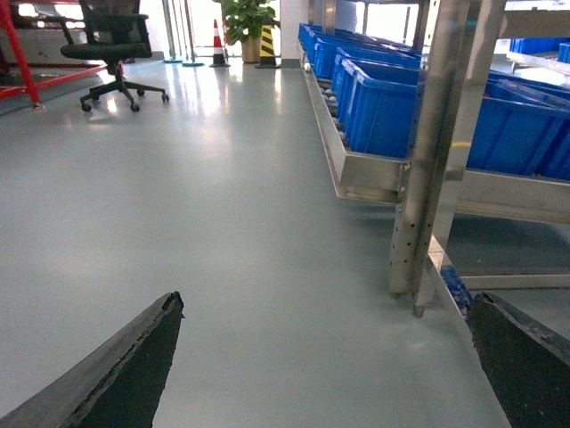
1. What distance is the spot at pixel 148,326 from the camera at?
84 millimetres.
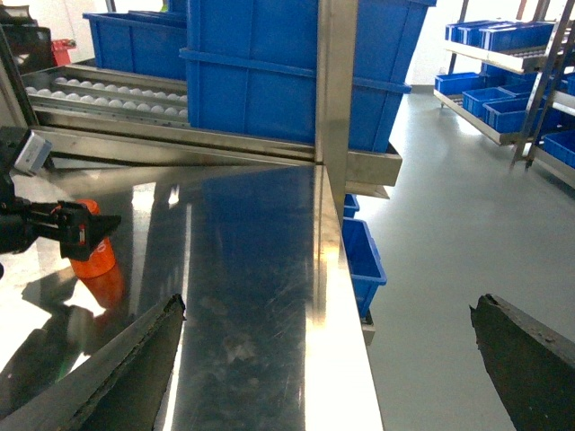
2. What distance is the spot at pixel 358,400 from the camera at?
293 millimetres.
